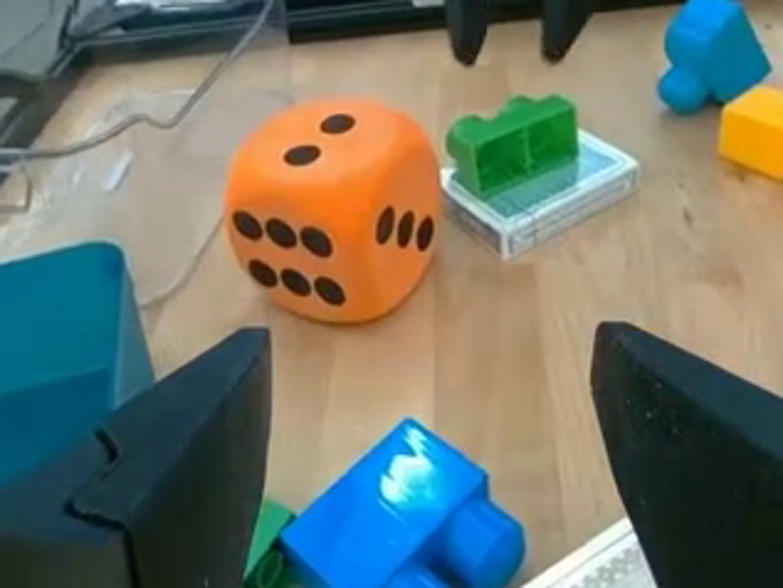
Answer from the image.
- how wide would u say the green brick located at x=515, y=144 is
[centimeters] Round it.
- About 4 centimetres.
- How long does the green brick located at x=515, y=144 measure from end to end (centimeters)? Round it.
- About 7 centimetres.
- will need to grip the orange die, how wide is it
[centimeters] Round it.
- About 10 centimetres.
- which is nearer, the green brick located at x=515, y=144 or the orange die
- The orange die.
